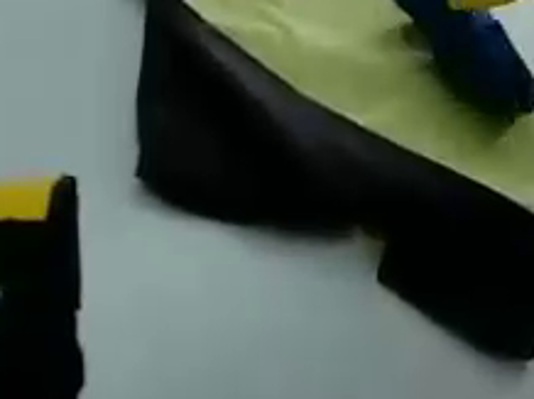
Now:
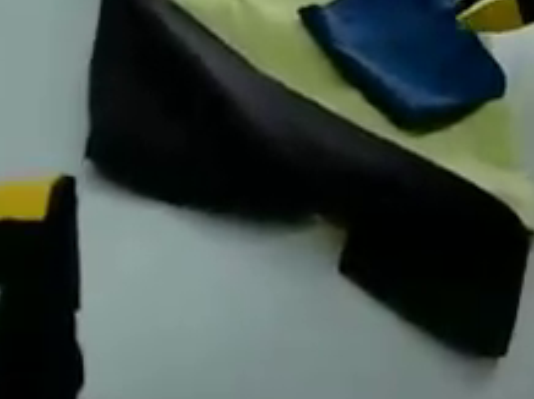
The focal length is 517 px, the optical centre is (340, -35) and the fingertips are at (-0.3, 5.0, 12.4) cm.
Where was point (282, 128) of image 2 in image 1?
[319, 145]
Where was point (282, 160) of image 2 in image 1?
[319, 175]
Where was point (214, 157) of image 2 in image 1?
[253, 175]
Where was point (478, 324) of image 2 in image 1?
[509, 329]
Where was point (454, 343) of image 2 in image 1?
[486, 347]
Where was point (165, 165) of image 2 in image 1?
[206, 182]
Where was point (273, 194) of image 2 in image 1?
[310, 208]
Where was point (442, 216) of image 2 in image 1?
[474, 227]
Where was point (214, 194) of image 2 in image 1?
[254, 209]
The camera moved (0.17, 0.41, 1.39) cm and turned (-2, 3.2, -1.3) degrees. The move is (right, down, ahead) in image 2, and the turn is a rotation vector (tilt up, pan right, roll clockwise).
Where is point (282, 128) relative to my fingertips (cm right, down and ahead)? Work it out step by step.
In image 1: (319, 145)
Lens distortion: small
With the camera's turn undone = (319, 145) rotated by (2, -3.2, 1.3) degrees = (287, 125)
Disparity in x = 287 - 282 = 5 px, too small to triangulate
Depth ≈ 24.3 cm
Right of the camera ≈ -2.8 cm
Down from the camera ≈ 8.0 cm
From the fingertips = (right, down, depth) - fingertips = (-2.8, 8.0, 24.3) - (-0.3, 5.0, 12.4) = (-2.5, 3.0, 11.9) cm
Between the fingers? no
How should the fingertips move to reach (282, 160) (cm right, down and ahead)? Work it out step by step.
In image 1: (319, 175)
Lens distortion: too large to triangulate
Depth ≈ 23.1 cm
Right of the camera ≈ -2.7 cm
Down from the camera ≈ 9.2 cm
From the fingertips = (right, down, depth) - fingertips = (-2.7, 9.2, 23.1) - (-0.3, 5.0, 12.4) = (-2.4, 4.2, 10.7) cm
Between the fingers? no
